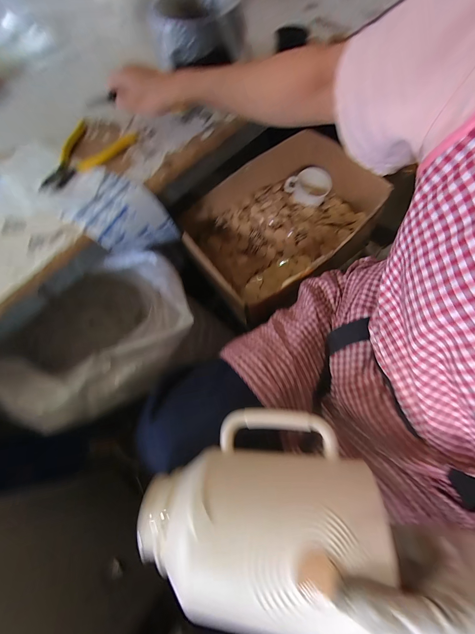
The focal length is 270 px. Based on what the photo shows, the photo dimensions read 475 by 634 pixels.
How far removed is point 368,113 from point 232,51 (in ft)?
1.132

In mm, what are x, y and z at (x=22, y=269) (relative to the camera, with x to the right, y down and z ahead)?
(-298, -66, 373)

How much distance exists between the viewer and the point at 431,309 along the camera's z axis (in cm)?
20.5

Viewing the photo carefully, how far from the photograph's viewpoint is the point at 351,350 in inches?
14.04

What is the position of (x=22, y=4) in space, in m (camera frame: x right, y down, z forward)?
(-0.570, -0.826, 0.710)

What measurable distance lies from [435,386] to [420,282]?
100mm

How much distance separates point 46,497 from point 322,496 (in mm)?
548

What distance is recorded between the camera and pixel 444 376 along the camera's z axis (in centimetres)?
23.3

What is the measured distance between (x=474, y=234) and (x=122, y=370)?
0.509m

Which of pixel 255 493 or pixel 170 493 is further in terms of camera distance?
pixel 170 493

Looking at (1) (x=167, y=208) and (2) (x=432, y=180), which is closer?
(2) (x=432, y=180)

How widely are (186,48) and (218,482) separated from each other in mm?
611

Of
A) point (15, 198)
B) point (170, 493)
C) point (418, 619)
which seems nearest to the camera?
point (418, 619)

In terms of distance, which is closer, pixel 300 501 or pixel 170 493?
pixel 300 501

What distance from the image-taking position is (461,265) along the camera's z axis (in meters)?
0.181

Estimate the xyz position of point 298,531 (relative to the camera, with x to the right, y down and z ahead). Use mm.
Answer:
(49, 172, 215)

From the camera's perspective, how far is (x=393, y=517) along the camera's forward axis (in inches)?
12.69

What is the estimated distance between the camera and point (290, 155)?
2.339ft

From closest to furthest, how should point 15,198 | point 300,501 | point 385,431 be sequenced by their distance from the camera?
point 300,501 < point 385,431 < point 15,198

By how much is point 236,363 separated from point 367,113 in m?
0.310

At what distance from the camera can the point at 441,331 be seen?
0.671ft

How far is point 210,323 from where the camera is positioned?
0.817 meters

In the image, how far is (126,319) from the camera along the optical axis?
69.5 centimetres
